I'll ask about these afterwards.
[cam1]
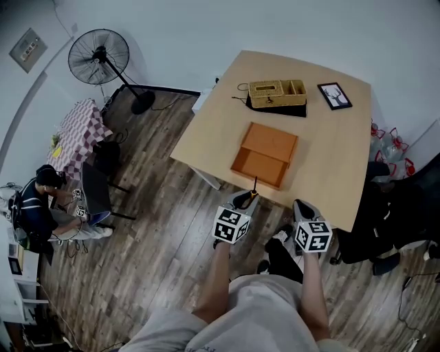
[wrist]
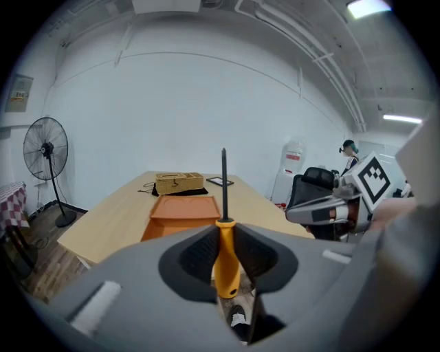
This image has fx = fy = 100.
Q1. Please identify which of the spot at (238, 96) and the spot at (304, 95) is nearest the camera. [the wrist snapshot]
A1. The spot at (238, 96)

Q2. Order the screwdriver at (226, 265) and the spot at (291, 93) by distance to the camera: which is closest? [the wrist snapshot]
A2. The screwdriver at (226, 265)

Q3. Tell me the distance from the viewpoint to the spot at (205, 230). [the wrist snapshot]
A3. 9.7 centimeters

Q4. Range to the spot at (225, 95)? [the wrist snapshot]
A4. 96.9 centimeters

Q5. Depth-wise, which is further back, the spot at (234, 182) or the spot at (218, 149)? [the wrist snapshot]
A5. The spot at (218, 149)

